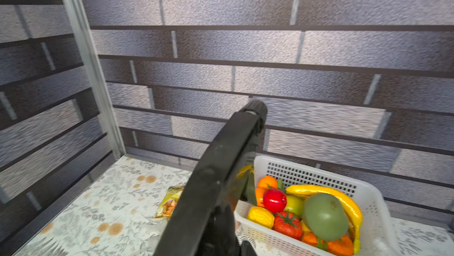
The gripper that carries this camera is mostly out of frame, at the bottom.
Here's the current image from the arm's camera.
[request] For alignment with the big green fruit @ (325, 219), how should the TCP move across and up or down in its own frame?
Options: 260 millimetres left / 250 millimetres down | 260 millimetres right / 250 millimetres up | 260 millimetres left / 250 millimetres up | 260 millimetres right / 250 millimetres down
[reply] 260 millimetres right / 250 millimetres down
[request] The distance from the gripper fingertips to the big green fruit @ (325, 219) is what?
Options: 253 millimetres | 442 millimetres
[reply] 442 millimetres
